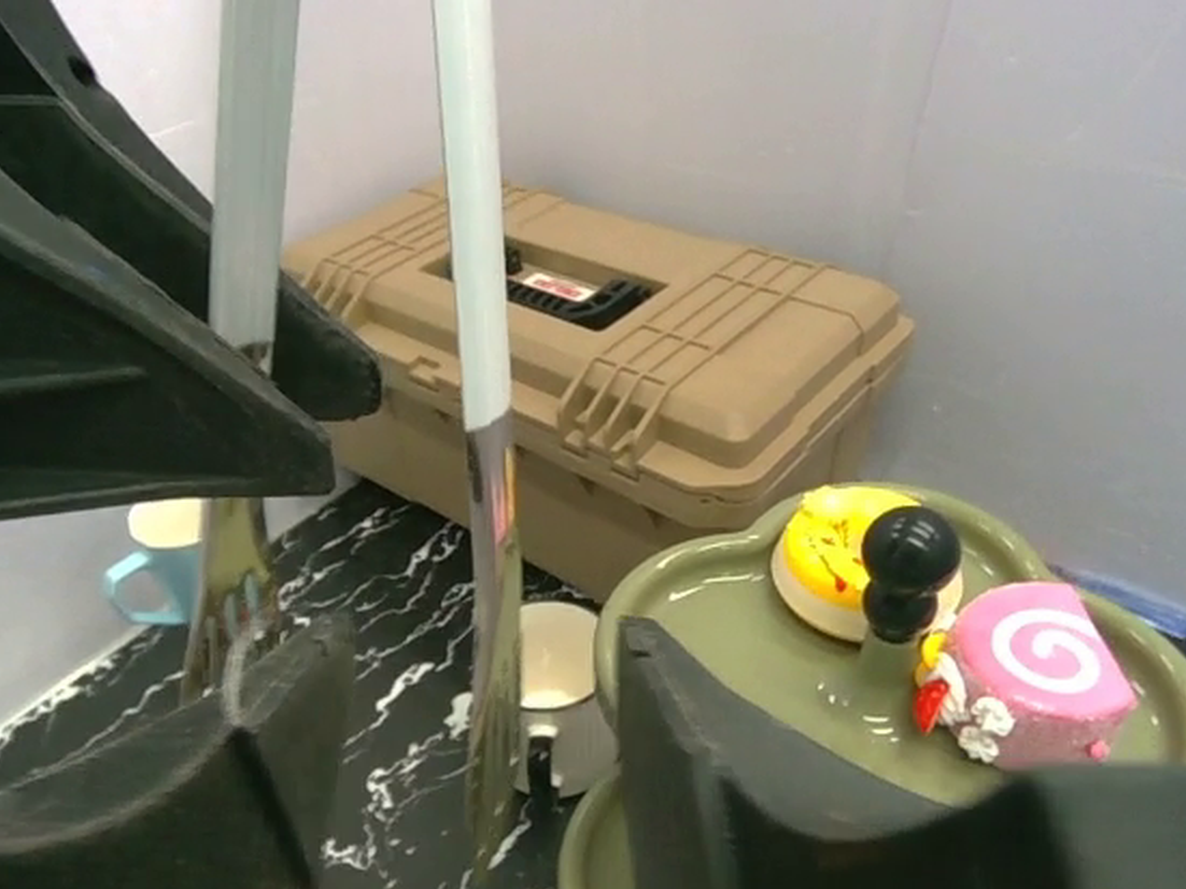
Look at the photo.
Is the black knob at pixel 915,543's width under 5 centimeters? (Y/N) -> Y.
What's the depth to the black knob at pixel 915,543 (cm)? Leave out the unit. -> 28.1
